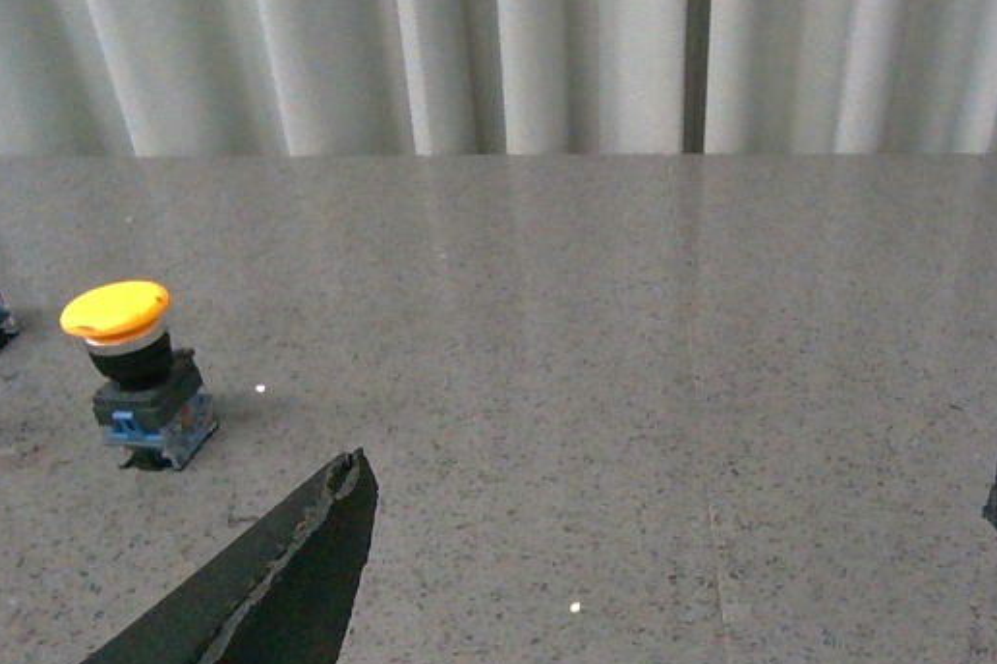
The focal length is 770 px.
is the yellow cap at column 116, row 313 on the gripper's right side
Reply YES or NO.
NO
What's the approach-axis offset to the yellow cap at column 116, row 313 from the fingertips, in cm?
approx. 18.3 cm
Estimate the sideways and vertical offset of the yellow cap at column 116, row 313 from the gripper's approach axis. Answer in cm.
20.0 cm to the left and 8.7 cm down
